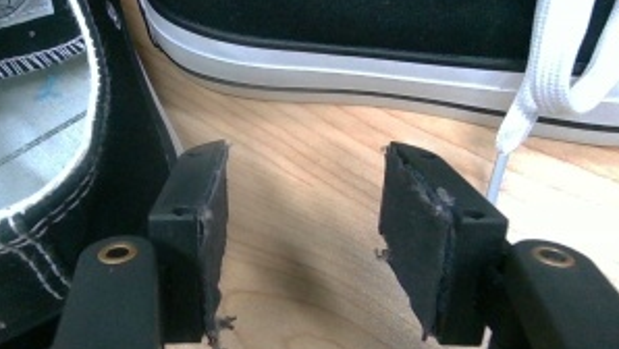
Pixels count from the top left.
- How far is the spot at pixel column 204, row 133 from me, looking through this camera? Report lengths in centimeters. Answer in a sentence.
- The camera sees the spot at pixel column 204, row 133 at a depth of 15.5 centimeters.
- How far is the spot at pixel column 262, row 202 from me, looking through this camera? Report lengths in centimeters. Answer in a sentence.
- The camera sees the spot at pixel column 262, row 202 at a depth of 14.6 centimeters.
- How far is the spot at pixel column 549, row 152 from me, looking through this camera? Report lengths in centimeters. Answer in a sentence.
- The camera sees the spot at pixel column 549, row 152 at a depth of 15.7 centimeters.
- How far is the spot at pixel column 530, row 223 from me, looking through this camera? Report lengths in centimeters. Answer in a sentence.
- The camera sees the spot at pixel column 530, row 223 at a depth of 14.8 centimeters.
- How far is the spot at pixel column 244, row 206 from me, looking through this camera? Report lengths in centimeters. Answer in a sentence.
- The camera sees the spot at pixel column 244, row 206 at a depth of 14.6 centimeters.
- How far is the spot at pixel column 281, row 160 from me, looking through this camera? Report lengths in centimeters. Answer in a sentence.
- The camera sees the spot at pixel column 281, row 160 at a depth of 15.2 centimeters.
